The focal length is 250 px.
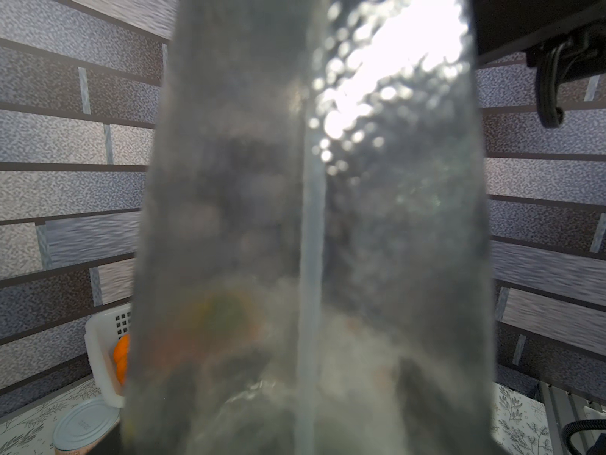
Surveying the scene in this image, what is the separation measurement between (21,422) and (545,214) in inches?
39.88

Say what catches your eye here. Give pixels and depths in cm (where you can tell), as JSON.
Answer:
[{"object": "bottle", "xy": [278, 197]}, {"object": "tin can", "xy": [82, 425], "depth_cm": 33.9}]

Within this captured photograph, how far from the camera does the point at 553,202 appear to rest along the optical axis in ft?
1.74

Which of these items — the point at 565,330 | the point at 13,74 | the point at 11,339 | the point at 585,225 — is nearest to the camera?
the point at 13,74

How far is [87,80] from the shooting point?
1.460 feet

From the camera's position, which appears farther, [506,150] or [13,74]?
[506,150]

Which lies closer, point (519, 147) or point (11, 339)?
point (11, 339)

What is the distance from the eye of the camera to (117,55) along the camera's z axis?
1.559 ft

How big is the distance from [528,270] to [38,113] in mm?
973

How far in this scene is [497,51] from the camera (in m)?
0.12

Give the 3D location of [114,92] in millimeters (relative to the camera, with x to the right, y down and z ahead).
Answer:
(-369, -246, 481)

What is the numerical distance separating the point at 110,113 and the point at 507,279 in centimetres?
89.9

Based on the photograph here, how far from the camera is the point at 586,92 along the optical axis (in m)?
0.48

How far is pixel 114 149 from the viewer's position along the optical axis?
0.49m

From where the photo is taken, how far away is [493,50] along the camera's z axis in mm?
116

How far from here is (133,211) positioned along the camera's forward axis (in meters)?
0.54

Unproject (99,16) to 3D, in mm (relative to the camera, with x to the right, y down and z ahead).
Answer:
(-372, -360, 446)

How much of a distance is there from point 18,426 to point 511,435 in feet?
2.67
